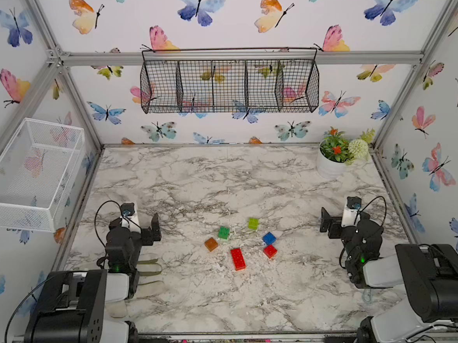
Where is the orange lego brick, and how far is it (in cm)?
(210, 244), 93.7 cm
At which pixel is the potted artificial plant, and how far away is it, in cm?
(335, 152), 100.4 cm
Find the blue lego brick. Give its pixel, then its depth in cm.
(268, 238), 95.2 cm
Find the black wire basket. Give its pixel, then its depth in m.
(264, 78), 1.004 m
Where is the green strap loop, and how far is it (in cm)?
(148, 261), 91.0 cm
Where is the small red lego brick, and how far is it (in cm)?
(270, 250), 92.2 cm
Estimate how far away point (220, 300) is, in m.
0.844
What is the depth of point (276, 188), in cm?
110.2
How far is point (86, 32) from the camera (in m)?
0.908
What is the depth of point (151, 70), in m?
0.969
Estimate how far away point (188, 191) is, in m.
1.083
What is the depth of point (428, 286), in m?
0.468
